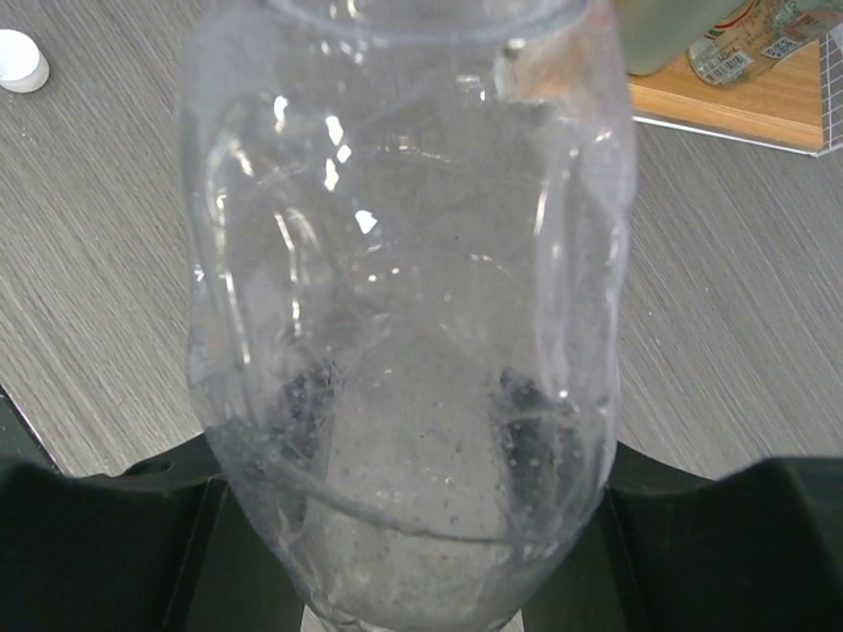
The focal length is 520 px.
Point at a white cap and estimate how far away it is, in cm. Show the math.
Pixel: (20, 59)
Opposite edges: (25, 33), (25, 92)
Apparent span = 92 − 33 = 59 px
Actual span ≈ 3.2 cm
Depth = focal length × actual span ÷ apparent span = 520 × 3.2 ÷ 59 = 28.2 cm
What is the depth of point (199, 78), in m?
0.333
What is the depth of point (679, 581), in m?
0.052
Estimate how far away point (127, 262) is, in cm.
30.5
